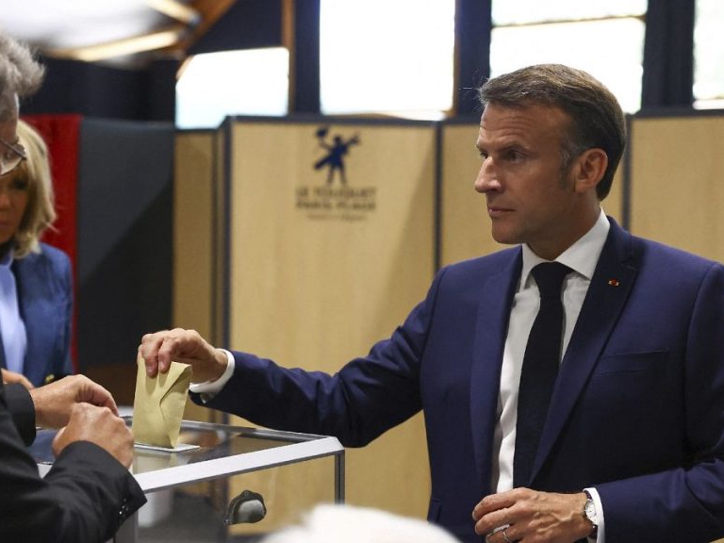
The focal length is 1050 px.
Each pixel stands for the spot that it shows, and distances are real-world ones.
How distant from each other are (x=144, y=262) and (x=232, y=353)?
315 cm

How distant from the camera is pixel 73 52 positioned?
7.89 meters

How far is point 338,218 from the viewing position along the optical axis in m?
4.71

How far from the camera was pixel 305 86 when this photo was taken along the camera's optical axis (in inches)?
292

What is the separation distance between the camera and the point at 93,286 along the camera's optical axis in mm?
5022

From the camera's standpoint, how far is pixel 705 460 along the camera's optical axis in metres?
1.88

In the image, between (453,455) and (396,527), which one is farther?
(453,455)

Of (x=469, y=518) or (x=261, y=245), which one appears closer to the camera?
(x=469, y=518)

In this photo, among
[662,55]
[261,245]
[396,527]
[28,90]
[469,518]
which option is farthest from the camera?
[662,55]

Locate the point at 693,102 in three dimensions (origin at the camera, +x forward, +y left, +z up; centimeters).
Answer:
(616, -193, 98)

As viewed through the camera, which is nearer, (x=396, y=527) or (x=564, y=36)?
(x=396, y=527)

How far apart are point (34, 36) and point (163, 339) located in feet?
20.3

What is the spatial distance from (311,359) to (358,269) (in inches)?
17.9

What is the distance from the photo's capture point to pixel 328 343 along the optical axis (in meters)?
4.71

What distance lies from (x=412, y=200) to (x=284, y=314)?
2.52ft

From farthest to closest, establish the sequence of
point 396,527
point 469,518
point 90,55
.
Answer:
point 90,55
point 469,518
point 396,527

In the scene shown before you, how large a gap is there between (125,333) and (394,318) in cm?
138

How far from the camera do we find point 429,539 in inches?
29.2

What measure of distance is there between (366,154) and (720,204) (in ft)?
4.97

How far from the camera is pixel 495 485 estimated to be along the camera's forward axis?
1.99 meters

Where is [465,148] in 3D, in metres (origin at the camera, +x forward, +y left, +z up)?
(4.66, -0.45, 0.54)

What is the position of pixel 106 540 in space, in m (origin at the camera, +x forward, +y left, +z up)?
(1.36, 0.33, -0.35)

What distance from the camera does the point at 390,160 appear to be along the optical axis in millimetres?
4710
